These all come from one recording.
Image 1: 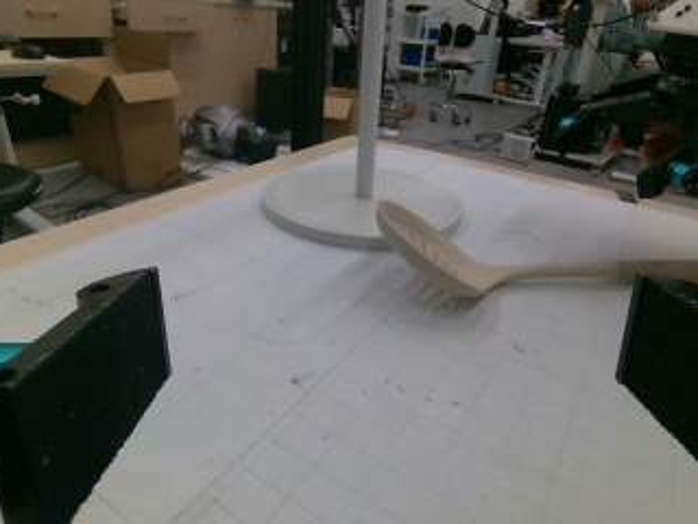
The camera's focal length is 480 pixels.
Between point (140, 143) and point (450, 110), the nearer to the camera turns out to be point (140, 143).
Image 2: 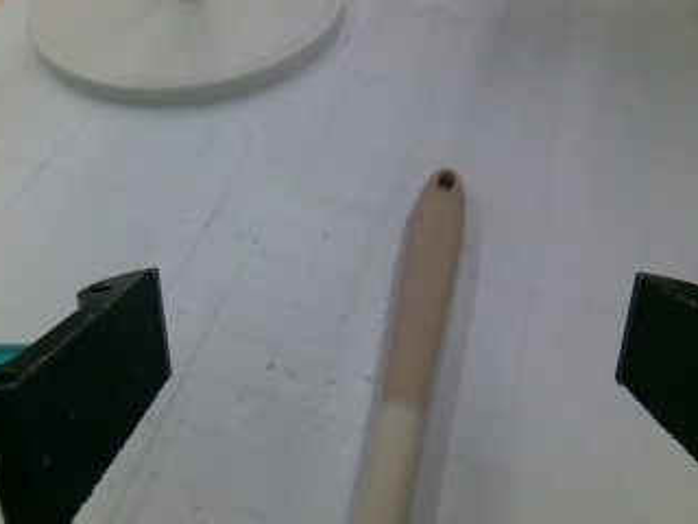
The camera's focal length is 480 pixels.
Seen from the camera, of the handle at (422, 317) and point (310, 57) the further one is point (310, 57).
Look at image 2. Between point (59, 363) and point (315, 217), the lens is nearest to point (59, 363).
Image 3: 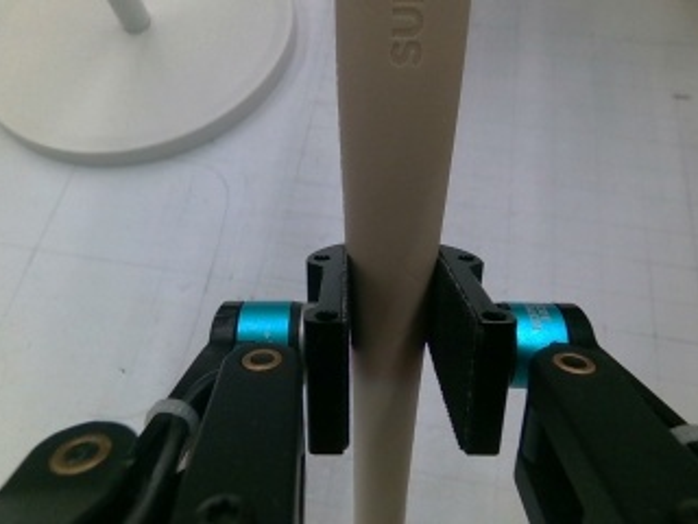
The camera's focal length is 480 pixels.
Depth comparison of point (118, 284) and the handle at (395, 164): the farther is point (118, 284).
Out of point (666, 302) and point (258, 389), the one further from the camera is point (666, 302).
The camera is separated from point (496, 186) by 0.264 metres.
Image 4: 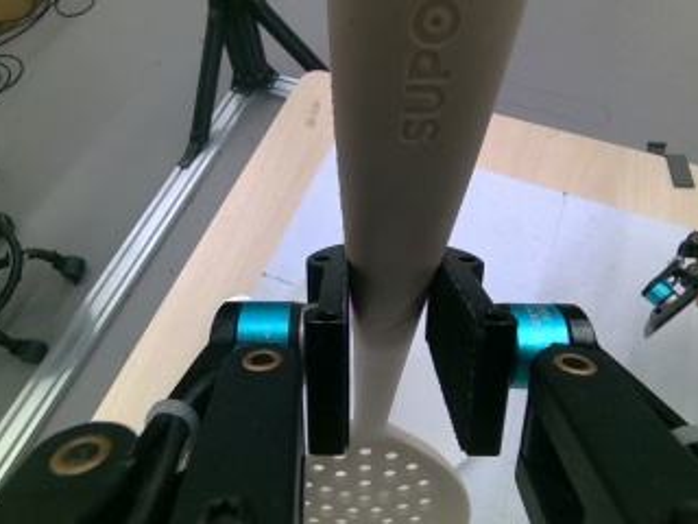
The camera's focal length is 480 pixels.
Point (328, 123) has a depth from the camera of 0.560 metres.
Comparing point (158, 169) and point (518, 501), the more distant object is point (158, 169).
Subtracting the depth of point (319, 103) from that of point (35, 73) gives 0.940 metres.
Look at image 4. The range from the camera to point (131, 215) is 1.253 metres.
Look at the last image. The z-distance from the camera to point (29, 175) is 1.328 metres.
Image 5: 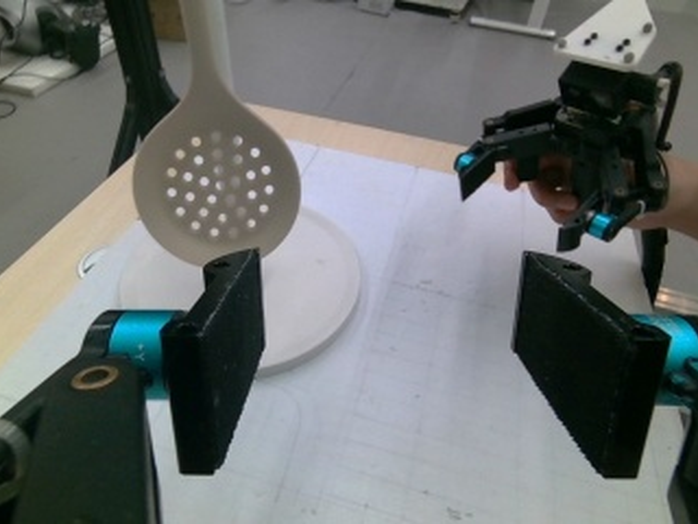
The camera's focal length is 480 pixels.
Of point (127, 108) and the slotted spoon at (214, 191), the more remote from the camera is point (127, 108).
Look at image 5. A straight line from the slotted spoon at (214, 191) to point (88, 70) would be 2.135 metres long.
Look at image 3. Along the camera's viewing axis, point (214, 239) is 0.256 metres out.
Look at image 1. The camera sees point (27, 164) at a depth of 2.256 metres.
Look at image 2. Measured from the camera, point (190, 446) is 0.173 metres away.
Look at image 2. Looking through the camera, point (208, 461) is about 0.171 metres away.
